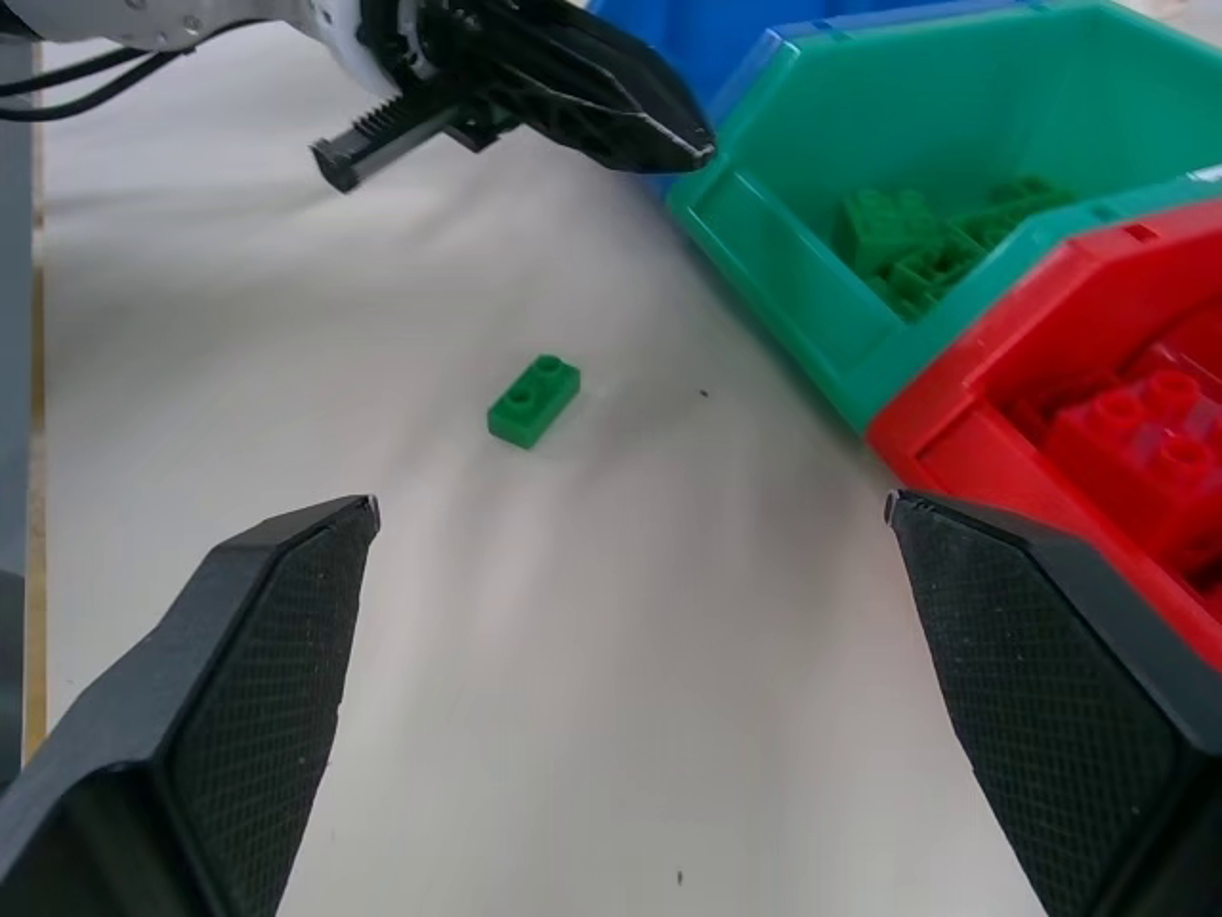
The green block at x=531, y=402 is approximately 0.018 metres in width.
